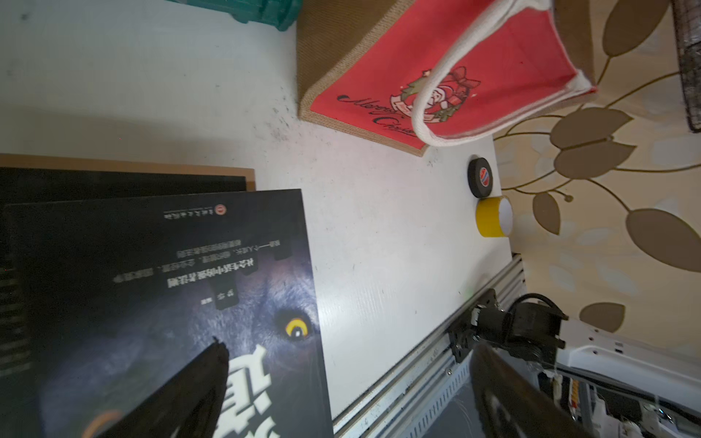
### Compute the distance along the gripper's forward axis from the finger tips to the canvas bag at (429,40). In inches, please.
approximately 7.3 in

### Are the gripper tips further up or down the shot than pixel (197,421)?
up

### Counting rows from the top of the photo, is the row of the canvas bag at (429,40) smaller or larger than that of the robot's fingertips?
smaller

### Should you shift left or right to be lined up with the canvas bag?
right

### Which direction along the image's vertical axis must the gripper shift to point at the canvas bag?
up

